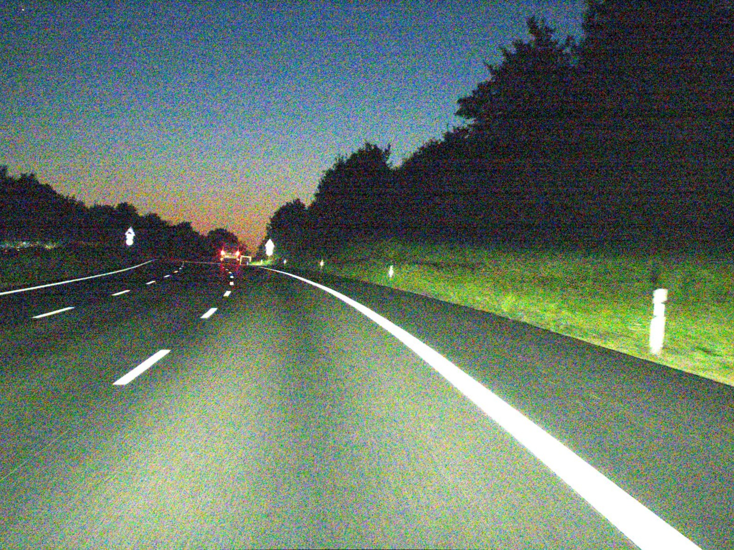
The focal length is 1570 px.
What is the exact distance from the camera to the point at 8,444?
12.3 metres

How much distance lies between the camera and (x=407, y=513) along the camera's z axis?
9185 mm

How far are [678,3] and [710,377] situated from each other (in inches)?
1323

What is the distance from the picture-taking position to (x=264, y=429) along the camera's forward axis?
13.4m

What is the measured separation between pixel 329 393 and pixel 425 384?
1.61 meters

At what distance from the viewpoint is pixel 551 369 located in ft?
66.8

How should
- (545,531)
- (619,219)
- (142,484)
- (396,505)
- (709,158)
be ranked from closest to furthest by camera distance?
(545,531)
(396,505)
(142,484)
(709,158)
(619,219)

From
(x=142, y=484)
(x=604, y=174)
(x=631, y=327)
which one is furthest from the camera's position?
(x=604, y=174)

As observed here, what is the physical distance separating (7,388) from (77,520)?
857 cm

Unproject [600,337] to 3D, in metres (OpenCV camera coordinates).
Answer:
(3.99, 1.06, 26.87)

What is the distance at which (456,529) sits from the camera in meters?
8.61

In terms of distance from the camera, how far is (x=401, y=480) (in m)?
10.5

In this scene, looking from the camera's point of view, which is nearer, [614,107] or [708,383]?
[708,383]

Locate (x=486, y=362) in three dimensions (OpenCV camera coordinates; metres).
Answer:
(1.62, 1.19, 21.48)

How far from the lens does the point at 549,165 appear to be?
60711 mm

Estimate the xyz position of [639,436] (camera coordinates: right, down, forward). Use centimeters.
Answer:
(225, 133, 1302)

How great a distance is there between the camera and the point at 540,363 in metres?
21.3

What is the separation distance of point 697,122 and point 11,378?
2294 cm

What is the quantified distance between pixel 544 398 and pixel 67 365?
23.5 feet

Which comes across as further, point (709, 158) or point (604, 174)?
point (604, 174)

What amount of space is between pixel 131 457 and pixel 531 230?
155 feet

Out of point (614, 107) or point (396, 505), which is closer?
point (396, 505)

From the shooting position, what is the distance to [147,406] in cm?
1551
